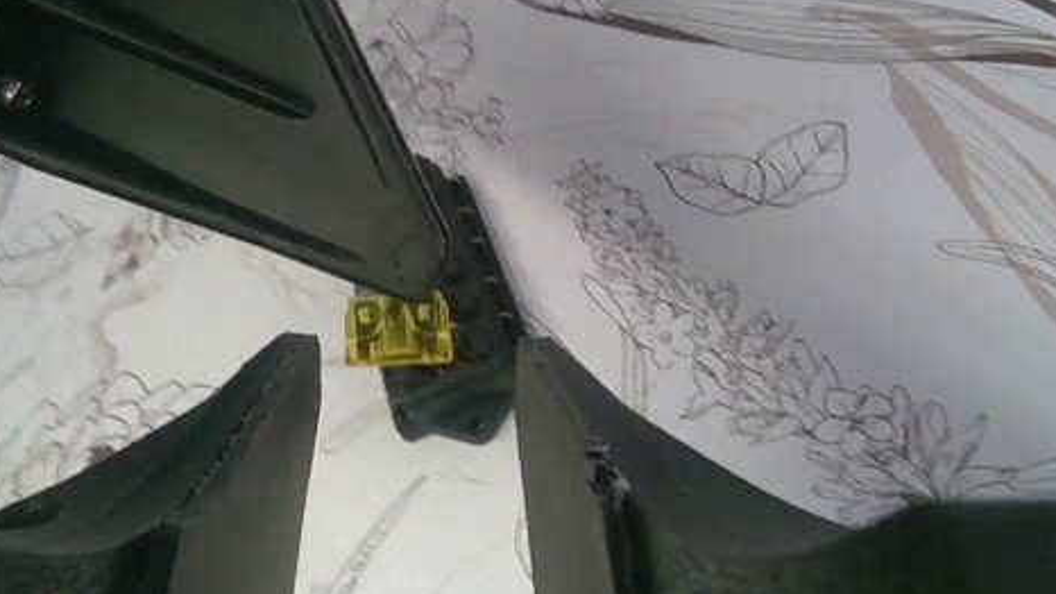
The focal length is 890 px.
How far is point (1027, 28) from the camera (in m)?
0.31
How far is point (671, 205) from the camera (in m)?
0.32
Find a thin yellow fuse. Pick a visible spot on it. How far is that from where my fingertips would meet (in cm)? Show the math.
Where the fingertips would meet: pixel (394, 355), depth ≈ 14.9 cm
Thin yellow fuse: pixel (388, 332), depth ≈ 15.9 cm
Ahead = object depth − fingertip depth = 15.9 − 14.9 = 1.0 cm
Right of the fingertips ≈ -0.1 cm
Down from the fingertips ≈ -0.3 cm
Total distance = √(ahead² + right² + down²) = √(1.0² + (-0.1)² + (-0.3)²) = 1.0 cm
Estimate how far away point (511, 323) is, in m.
0.30
